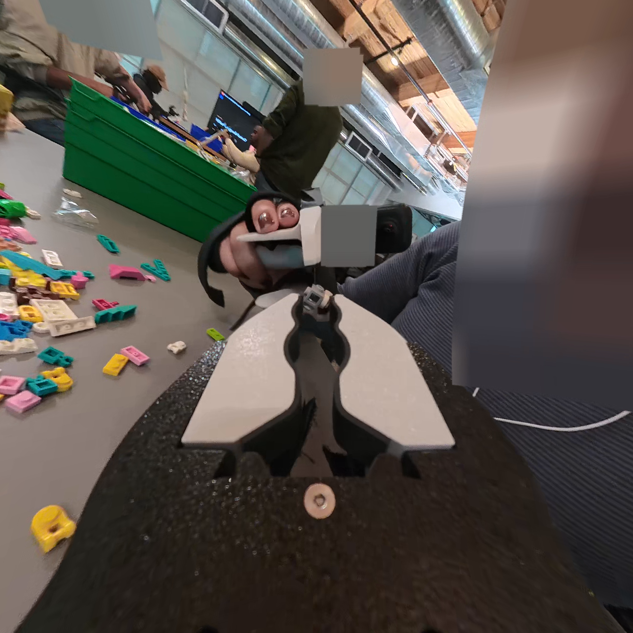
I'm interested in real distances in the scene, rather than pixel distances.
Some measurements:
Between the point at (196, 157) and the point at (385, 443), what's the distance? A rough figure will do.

49cm

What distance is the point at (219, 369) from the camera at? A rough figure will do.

8cm

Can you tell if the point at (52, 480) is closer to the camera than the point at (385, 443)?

no

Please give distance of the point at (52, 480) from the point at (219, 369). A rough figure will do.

10cm

